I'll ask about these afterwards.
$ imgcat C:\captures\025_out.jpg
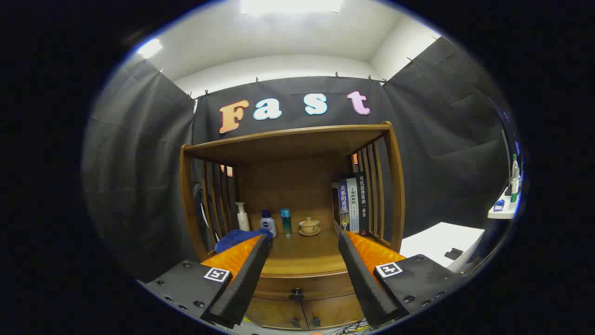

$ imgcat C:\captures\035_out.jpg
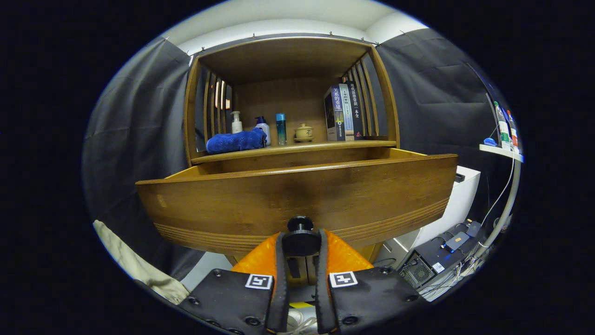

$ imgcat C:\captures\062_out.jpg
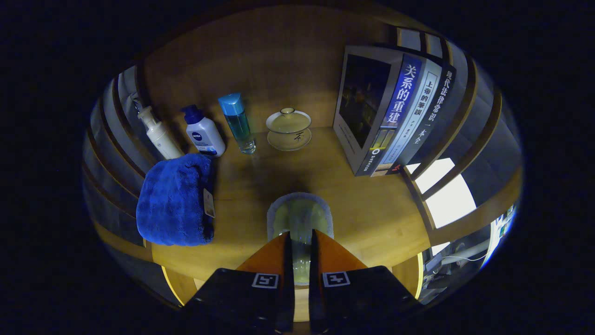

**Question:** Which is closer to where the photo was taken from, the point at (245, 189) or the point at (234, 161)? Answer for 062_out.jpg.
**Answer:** The point at (245, 189).

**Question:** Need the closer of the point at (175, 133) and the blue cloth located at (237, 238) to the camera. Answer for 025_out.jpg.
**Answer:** The blue cloth located at (237, 238).

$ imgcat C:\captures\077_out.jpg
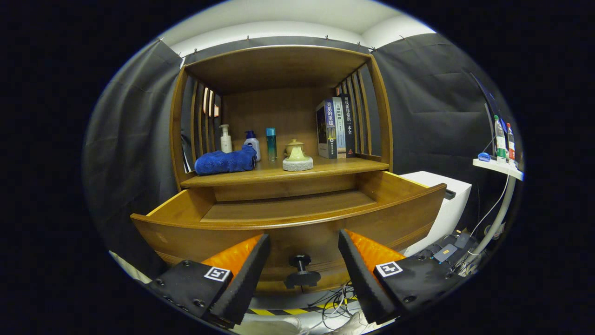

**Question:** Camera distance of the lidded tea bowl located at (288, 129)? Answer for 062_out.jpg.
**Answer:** Approx. 228 mm.

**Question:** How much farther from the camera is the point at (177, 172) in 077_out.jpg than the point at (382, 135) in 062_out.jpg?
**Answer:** 95 mm.

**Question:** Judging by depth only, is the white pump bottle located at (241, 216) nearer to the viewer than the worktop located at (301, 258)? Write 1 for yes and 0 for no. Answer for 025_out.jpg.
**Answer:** 0

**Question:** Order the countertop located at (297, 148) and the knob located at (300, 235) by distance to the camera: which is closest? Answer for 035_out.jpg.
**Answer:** The knob.

